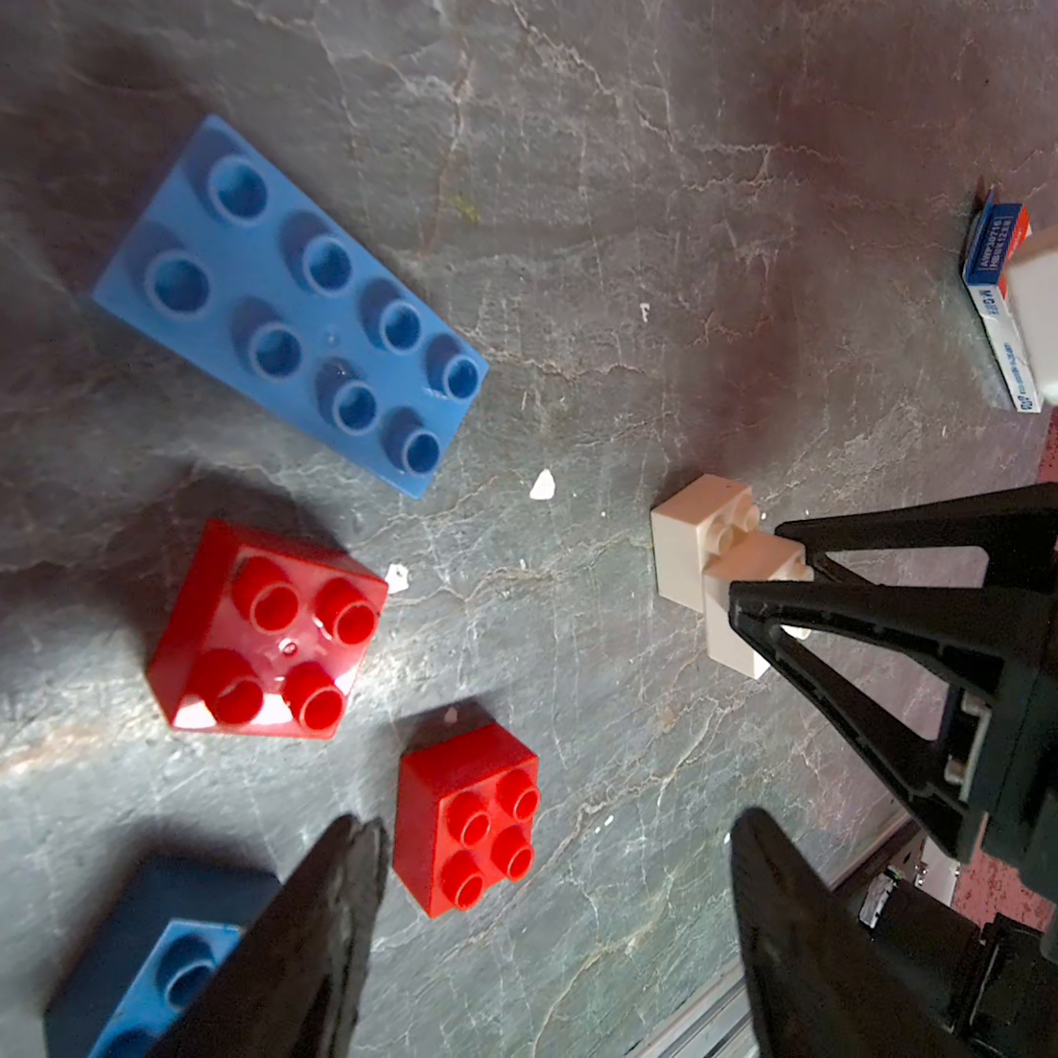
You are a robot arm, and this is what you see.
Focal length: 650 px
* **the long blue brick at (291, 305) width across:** 3.0 cm
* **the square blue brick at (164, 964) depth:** 11.5 cm
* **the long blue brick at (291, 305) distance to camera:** 10.9 cm
